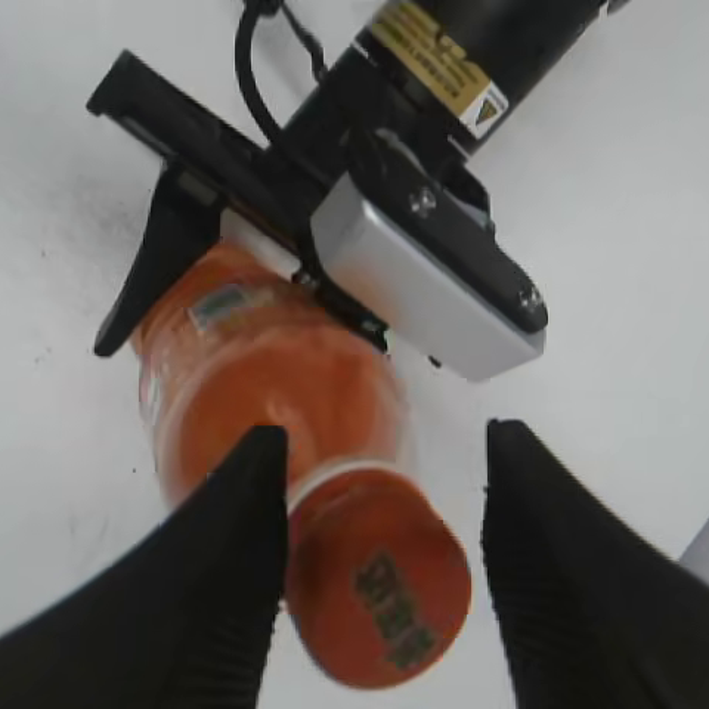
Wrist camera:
**Question:** The label is the target. Does the orange cap at (377, 572) need to go farther from the camera or closer to it to reach it? Answer with one word. Answer in JSON.
**Answer:** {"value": "farther"}

**Question:** With this view, which vertical direction should the gripper go to avoid bumping into the label? Answer in JSON.
**Answer:** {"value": "down"}

